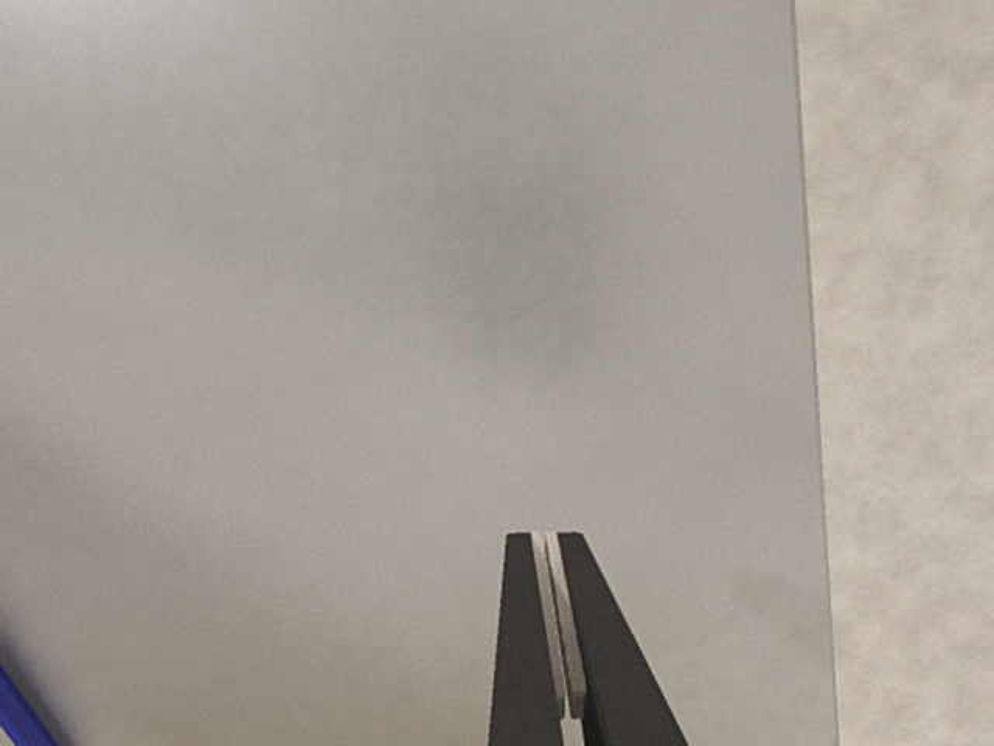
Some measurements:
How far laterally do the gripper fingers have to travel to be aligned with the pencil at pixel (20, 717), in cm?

left: 16.1 cm

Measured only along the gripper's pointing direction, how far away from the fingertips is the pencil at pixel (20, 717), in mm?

54 mm

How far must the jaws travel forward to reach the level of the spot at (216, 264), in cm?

5.2 cm

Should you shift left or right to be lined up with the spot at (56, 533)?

left

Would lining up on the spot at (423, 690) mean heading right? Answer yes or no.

no

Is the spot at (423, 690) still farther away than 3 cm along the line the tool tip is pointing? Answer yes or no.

yes

